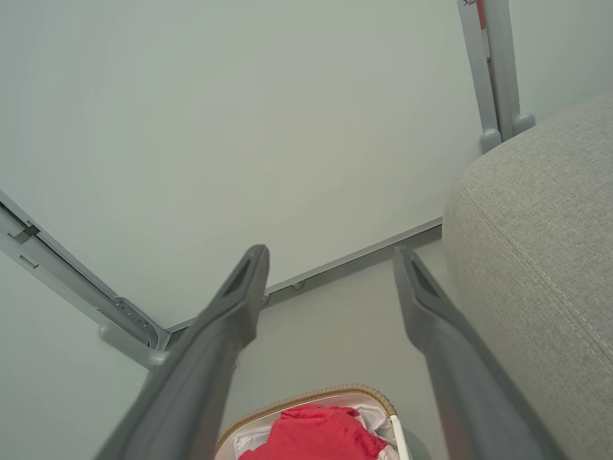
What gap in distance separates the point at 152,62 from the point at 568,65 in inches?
30.26

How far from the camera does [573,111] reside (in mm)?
345

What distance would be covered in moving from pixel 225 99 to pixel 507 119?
560mm

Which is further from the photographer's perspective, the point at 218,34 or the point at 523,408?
the point at 218,34

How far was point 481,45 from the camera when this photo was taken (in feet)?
1.778

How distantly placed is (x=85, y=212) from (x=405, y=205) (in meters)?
0.727

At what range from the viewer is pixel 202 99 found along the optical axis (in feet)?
1.931

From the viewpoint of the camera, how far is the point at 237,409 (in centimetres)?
69.7

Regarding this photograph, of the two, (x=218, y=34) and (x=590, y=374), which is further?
(x=218, y=34)

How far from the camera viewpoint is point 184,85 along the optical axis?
57.4 centimetres

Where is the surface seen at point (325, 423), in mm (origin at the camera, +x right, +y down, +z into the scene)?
(25, 248, 396)

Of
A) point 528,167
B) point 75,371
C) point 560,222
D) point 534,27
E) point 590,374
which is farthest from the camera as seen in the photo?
point 75,371

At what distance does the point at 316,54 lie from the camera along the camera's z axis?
1.807 feet

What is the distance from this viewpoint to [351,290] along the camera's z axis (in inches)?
31.40

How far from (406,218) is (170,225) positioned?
1.816 ft

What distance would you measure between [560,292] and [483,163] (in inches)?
7.98

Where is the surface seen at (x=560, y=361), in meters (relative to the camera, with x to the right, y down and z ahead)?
(0.181, 0.094, 0.210)

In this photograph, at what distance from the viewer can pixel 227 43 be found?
0.538 m

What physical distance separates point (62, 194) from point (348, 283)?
69.4 cm

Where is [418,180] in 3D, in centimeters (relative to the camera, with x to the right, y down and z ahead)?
(24.9, -11.0, 68.1)

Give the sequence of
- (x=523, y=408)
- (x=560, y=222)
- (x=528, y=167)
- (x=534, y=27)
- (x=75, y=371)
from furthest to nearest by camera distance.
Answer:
(x=75, y=371) → (x=534, y=27) → (x=528, y=167) → (x=560, y=222) → (x=523, y=408)

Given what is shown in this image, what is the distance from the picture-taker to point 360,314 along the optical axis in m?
0.727

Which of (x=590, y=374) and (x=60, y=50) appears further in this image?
(x=60, y=50)
